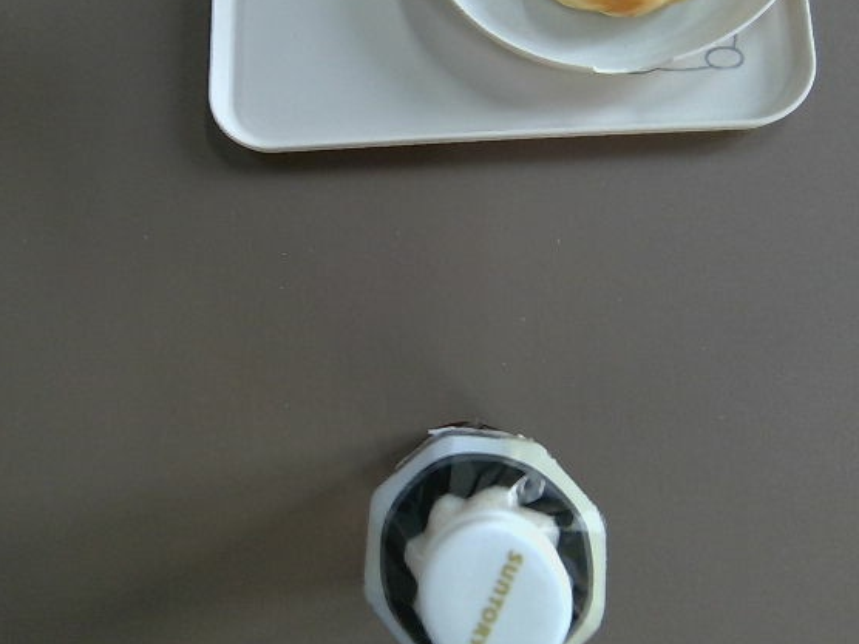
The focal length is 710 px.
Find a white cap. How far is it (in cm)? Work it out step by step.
Pixel: (493, 596)
Opposite edges: (417, 589), (563, 566)
Span in the image = √((563 − 417)² + (589 − 566)²) = 148 px
True span ≈ 2.9 cm
Depth = focal length × true span ÷ span in the image = 710 × 2.9 ÷ 148 = 13.9 cm
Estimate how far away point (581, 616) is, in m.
0.170
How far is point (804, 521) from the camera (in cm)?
32.6
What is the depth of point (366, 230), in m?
0.373
